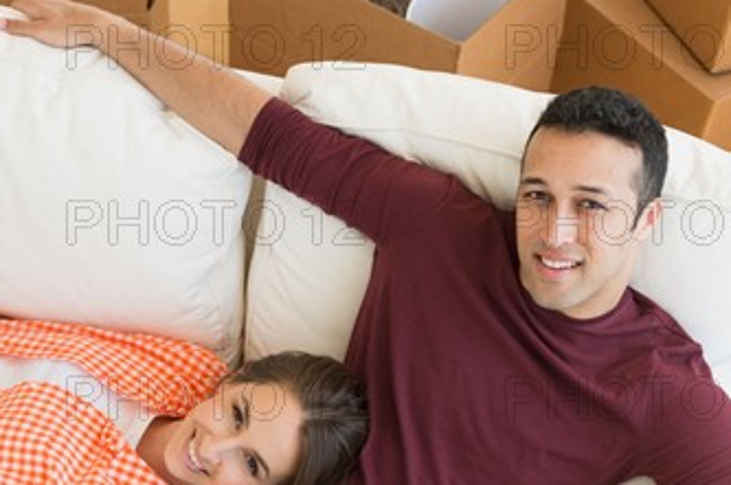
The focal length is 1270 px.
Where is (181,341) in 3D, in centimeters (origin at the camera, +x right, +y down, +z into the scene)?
(-26, 14, 177)

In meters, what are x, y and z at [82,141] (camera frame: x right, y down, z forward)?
(-0.38, -0.13, 1.68)

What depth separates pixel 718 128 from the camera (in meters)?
2.47

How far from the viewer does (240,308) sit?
1.83m

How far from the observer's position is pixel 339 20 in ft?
6.81

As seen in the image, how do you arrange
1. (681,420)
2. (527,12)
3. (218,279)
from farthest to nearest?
(527,12), (218,279), (681,420)

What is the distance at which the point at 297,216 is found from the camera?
5.60 ft

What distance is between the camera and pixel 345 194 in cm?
164

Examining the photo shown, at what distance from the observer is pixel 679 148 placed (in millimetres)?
1632

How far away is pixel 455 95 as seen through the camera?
66.2 inches

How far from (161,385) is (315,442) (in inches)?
10.9

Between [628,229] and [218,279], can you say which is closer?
[628,229]

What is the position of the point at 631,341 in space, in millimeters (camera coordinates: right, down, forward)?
(316, 118, 1540)

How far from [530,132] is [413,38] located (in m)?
0.43

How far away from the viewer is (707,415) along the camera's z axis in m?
1.48

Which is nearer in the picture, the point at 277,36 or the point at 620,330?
the point at 620,330

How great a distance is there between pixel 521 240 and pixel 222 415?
16.4 inches

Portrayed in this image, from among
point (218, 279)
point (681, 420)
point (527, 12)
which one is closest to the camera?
point (681, 420)

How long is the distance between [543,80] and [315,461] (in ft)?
3.36

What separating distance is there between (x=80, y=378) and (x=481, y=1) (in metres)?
1.05

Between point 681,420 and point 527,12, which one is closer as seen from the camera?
point 681,420

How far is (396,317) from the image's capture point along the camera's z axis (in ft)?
5.24

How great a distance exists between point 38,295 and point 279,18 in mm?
686
